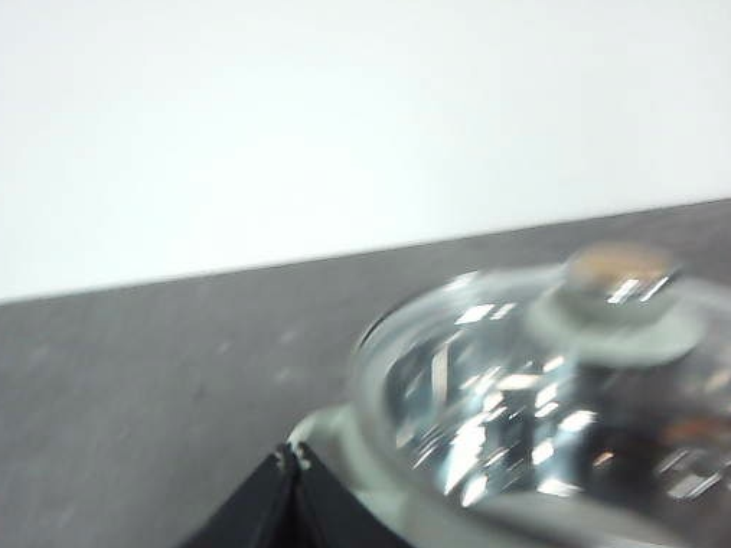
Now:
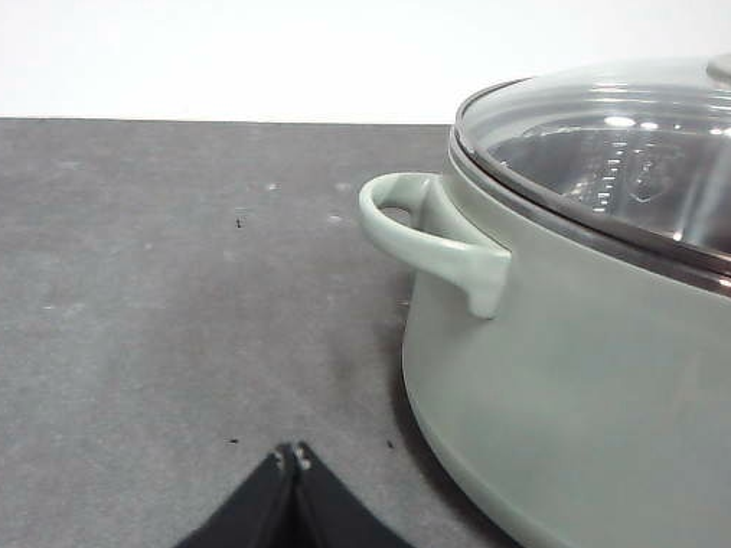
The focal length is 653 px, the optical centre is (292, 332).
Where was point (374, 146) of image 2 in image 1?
[309, 286]
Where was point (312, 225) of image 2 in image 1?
[262, 386]
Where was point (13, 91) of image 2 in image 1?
out of view
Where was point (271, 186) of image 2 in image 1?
[222, 347]
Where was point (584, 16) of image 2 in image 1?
[473, 147]
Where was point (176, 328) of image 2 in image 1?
[154, 521]
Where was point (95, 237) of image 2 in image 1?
[73, 432]
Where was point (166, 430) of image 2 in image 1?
out of view
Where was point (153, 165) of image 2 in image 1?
[116, 339]
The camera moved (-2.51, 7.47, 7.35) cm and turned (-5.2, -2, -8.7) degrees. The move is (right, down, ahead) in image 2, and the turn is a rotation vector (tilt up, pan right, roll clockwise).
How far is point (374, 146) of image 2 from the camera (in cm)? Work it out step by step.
Same point in image 1: (309, 286)
Lens distortion: small
Without the rotation = (309, 286) rotated by (5.2, 2, 8.7) degrees = (343, 231)
Disparity in y = 231 - 146 = 85 px
Pixels from centre = 231 - 332 = -101 px
Depth = (focal length * move down - pixels from centre * move ahead) / disparity = (653 * 7.47 - (-101) * 7.35) / 85 = (4877.91 - (-742.35)) / 85 = 5620.26 / 85 = 66.1 cm
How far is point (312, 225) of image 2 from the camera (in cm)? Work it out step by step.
Same point in image 1: (262, 386)
Lens distortion: small
Without the rotation = (262, 386) rotated by (5.2, 2, 8.7) degrees = (281, 323)
Disparity in y = 323 - 225 = 98 px
Pixels from centre = 323 - 332 = -9 px
Depth = (focal length * move down - pixels from centre * move ahead) / disparity = (653 * 7.47 - (-9) * 7.35) / 98 = (4877.91 - (-66.15)) / 98 = 4944.06 / 98 = 50.4 cm
